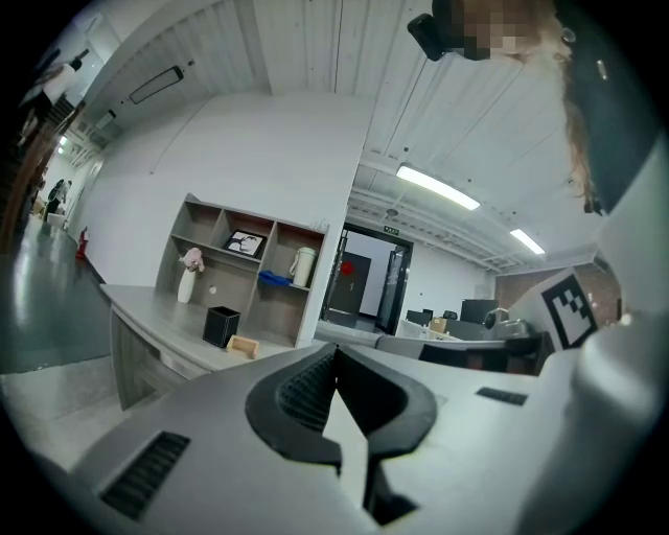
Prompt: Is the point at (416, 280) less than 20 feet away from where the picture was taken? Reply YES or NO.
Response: YES

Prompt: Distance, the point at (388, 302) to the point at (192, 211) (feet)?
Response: 12.9 feet

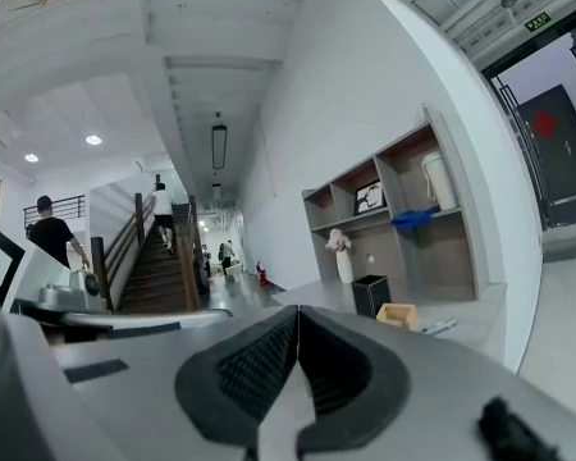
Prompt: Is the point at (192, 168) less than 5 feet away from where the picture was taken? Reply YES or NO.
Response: NO

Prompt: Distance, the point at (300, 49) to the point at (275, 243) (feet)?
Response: 7.1 feet

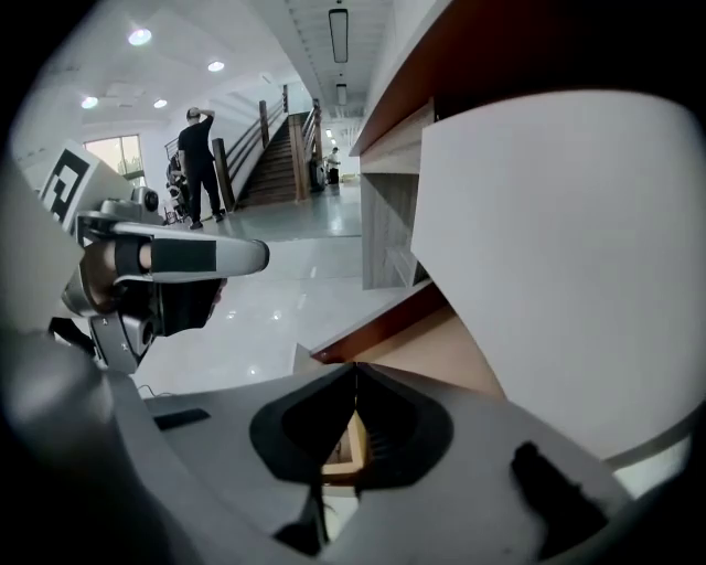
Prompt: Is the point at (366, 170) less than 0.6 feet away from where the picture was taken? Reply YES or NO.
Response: NO

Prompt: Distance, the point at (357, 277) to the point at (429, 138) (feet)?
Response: 3.3 feet

